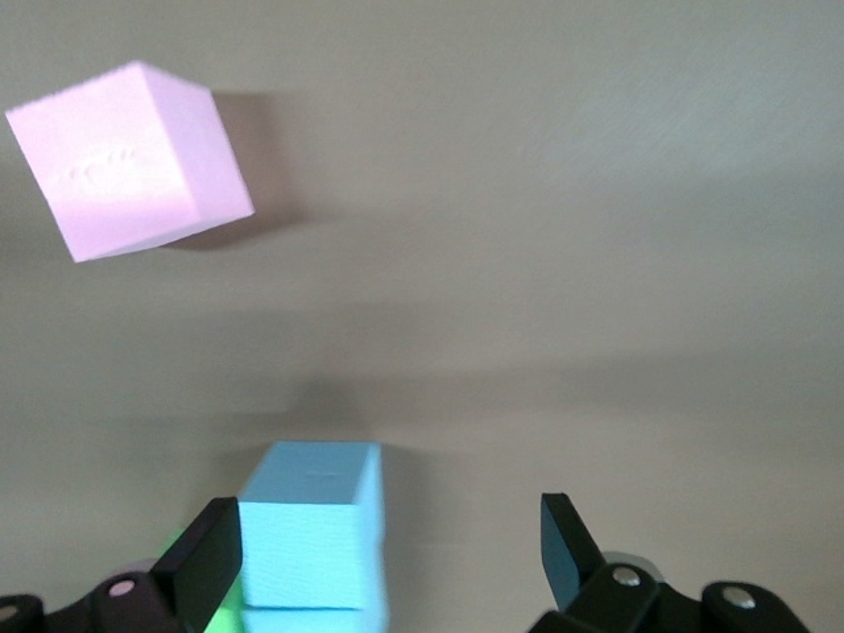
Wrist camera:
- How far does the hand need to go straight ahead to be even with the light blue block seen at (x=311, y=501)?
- The light blue block seen at (x=311, y=501): 6.5 cm.
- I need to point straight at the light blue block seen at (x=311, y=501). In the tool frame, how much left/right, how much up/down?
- Move 4.0 cm left and 3.1 cm down.
